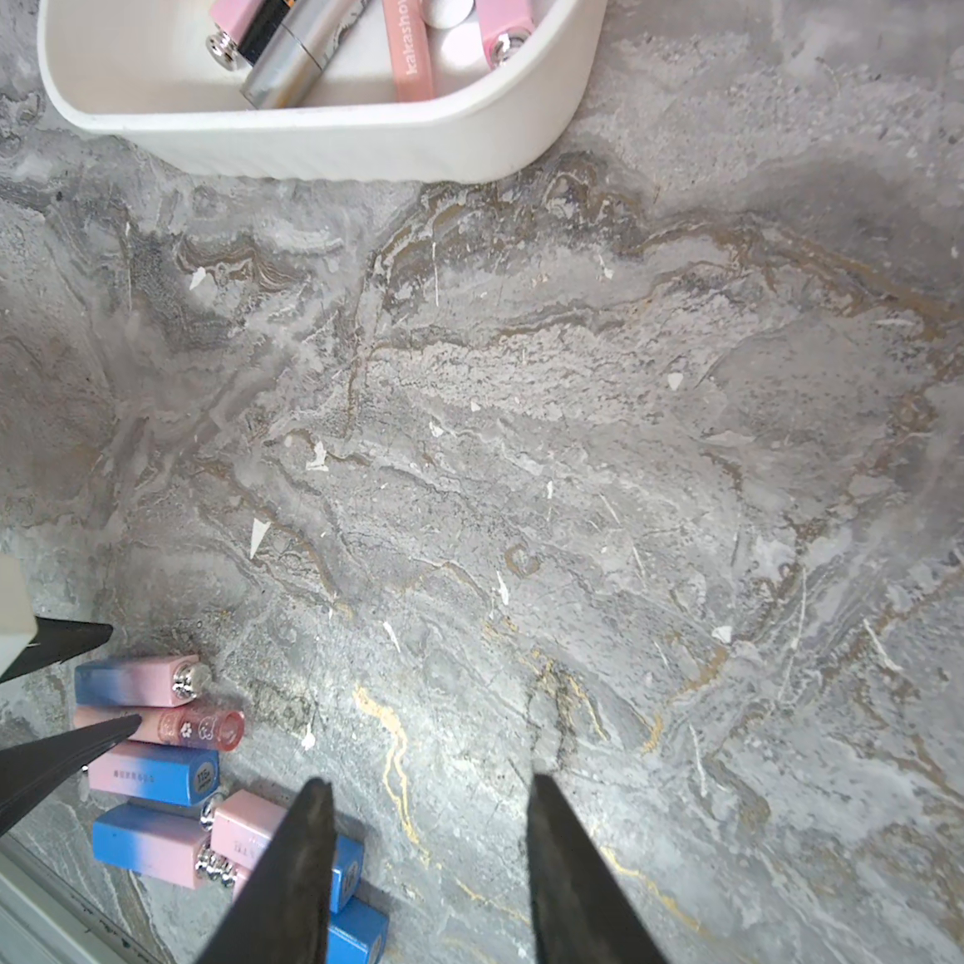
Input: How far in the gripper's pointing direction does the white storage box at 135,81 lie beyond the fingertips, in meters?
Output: 0.264 meters
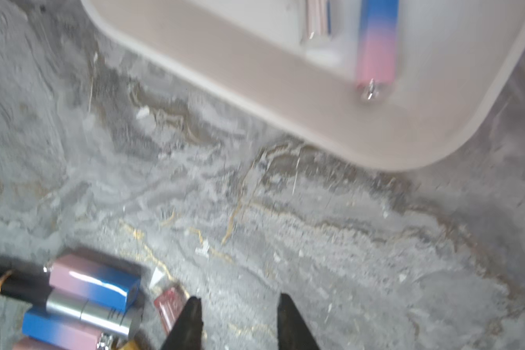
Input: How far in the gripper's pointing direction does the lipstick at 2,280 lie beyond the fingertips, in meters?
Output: 0.100 meters
